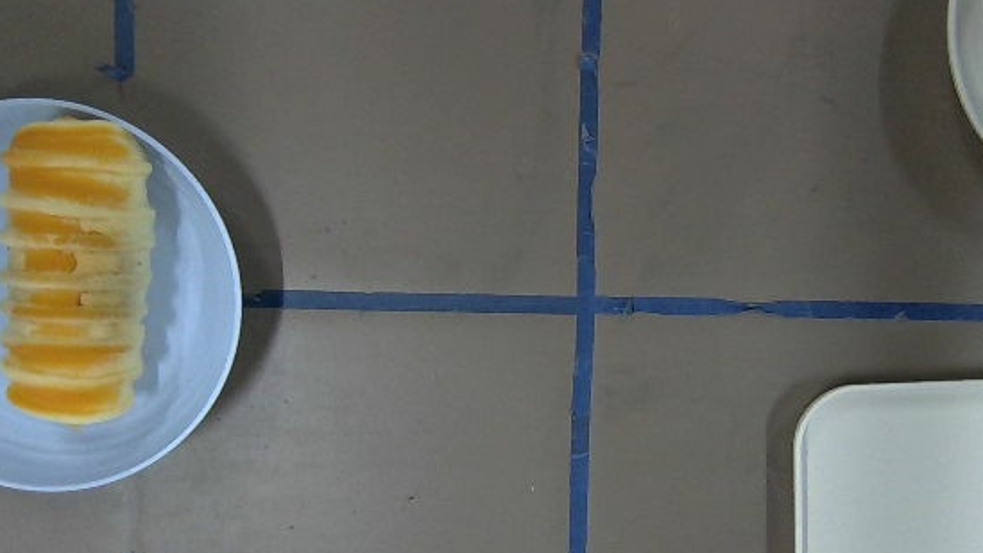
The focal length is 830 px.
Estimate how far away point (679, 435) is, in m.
0.464
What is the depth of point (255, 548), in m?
0.460
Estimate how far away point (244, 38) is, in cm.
43.4
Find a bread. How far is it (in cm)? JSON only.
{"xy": [77, 213], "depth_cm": 39.6}
